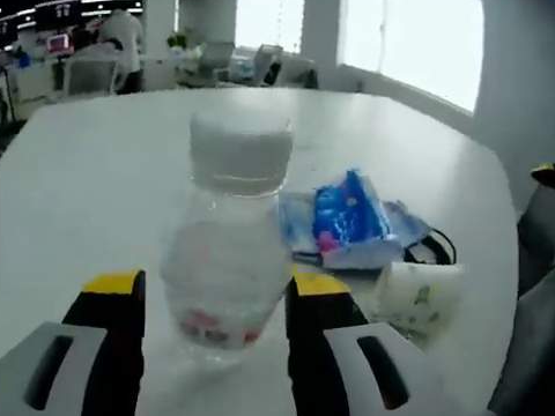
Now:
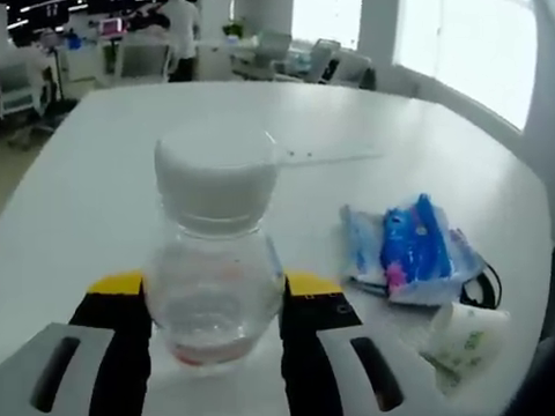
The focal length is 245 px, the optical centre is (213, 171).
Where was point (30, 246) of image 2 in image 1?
[90, 201]
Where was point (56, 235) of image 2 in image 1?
[116, 197]
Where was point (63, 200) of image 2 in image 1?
[131, 172]
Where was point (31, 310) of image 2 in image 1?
[70, 248]
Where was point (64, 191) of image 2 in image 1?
[134, 165]
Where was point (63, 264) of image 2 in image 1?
[113, 220]
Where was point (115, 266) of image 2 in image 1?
[158, 231]
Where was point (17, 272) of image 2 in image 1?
[71, 218]
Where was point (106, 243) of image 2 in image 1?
[159, 212]
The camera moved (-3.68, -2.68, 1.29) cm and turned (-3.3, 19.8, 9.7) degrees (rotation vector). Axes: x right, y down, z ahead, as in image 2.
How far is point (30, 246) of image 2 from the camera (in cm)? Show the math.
In image 1: (90, 201)
Lens distortion: too large to triangulate
Estimated depth ≈ 21.8 cm
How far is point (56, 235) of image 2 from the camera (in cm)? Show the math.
In image 1: (116, 197)
Lens distortion: too large to triangulate
Estimated depth ≈ 24.3 cm
